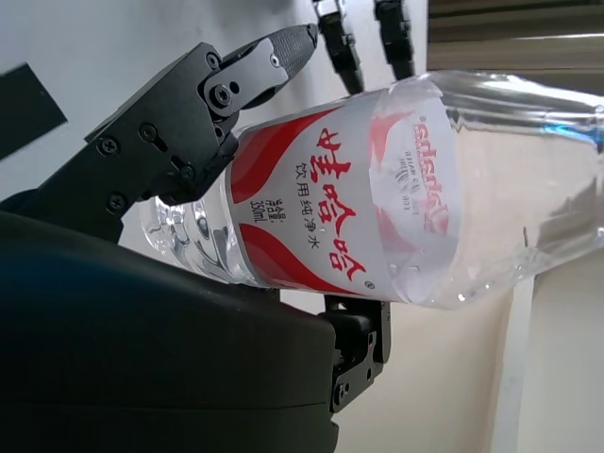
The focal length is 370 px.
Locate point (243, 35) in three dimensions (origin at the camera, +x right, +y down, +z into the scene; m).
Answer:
(-0.054, -0.157, 0.301)

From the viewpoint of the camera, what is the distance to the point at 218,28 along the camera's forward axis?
277 mm

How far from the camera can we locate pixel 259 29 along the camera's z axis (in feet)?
1.03

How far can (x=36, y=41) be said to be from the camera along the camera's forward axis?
0.589 feet

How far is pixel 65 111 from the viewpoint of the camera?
19.7 centimetres

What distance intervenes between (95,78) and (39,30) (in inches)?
1.27

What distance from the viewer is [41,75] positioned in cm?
18.4

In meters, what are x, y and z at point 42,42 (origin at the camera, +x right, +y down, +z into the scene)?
(-0.132, -0.091, 0.182)

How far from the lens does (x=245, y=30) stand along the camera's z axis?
0.992ft

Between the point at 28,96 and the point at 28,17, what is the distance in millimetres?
36

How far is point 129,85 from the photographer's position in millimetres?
226

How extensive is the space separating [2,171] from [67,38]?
2.98 inches

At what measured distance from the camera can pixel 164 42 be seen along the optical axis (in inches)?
9.46
